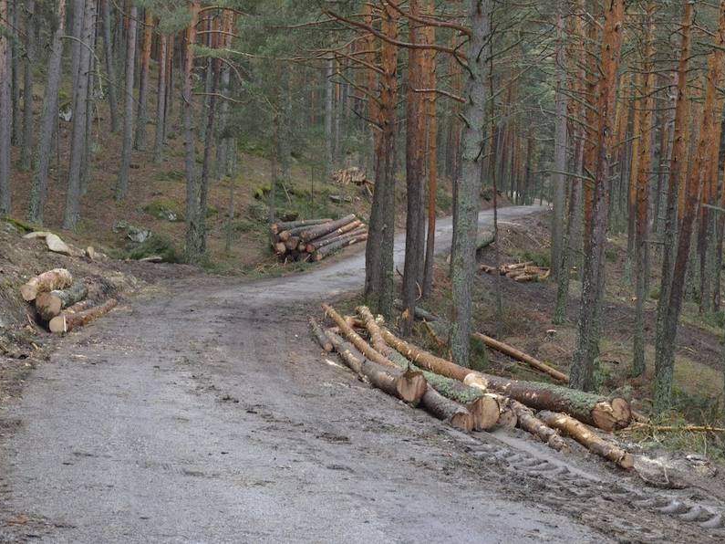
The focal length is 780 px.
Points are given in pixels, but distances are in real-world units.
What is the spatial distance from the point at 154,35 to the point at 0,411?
44351 millimetres

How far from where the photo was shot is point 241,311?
53.6ft

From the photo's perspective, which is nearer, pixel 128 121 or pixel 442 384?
pixel 442 384

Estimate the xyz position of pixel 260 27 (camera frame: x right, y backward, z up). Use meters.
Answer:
(-2.22, -16.84, 5.30)

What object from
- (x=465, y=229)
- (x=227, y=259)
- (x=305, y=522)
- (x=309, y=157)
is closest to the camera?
(x=305, y=522)

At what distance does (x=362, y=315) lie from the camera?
1563 centimetres

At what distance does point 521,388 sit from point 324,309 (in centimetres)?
774

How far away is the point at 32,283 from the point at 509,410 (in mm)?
7854

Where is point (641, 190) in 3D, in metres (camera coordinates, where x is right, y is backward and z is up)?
(7.72, -21.40, 2.26)

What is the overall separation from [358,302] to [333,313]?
8.34 feet

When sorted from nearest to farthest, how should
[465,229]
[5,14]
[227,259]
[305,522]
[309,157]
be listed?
[305,522] < [465,229] < [5,14] < [227,259] < [309,157]

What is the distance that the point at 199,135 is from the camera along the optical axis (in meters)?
41.0

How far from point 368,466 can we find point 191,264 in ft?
58.1

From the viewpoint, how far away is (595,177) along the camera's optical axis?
41.9 ft

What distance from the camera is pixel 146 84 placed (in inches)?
1474

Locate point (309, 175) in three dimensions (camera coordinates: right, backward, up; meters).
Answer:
(-2.81, -41.23, 5.12)

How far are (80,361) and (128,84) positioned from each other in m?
24.4

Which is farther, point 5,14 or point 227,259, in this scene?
point 227,259

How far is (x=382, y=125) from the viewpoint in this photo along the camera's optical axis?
1648cm

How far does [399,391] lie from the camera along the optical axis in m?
10.3

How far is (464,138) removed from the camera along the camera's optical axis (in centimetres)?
1221

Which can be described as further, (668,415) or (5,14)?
(5,14)

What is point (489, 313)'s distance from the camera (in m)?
23.1
